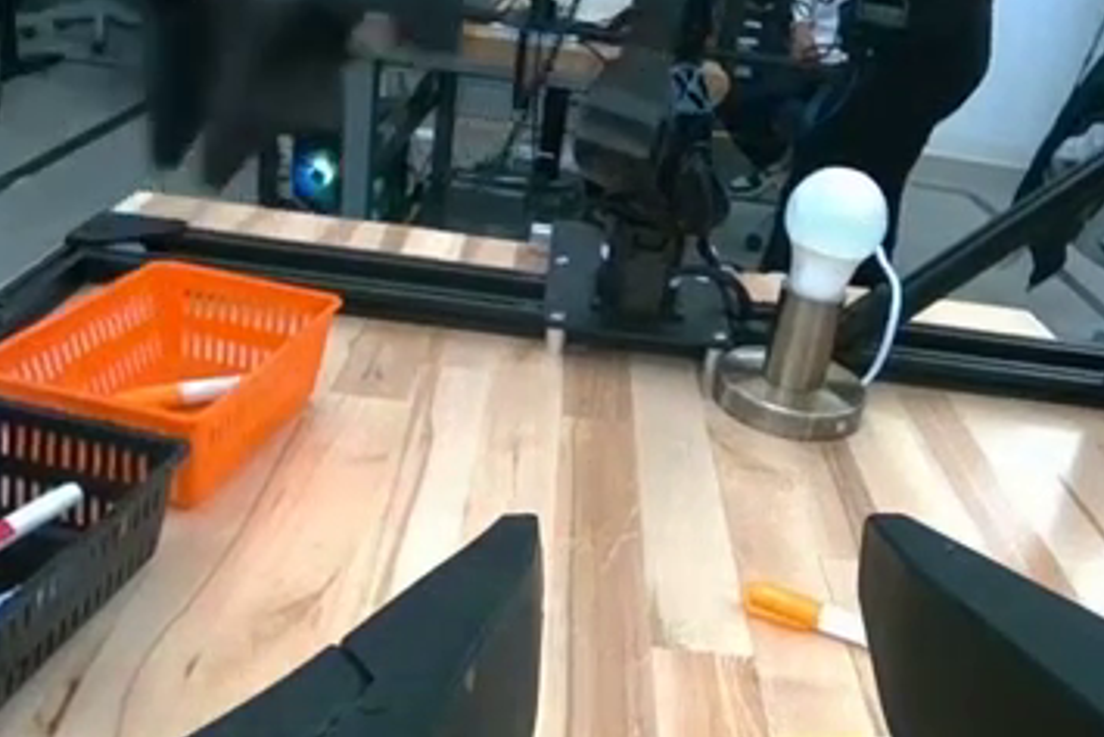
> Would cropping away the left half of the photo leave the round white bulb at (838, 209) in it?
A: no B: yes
B
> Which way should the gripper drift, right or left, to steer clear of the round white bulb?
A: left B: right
A
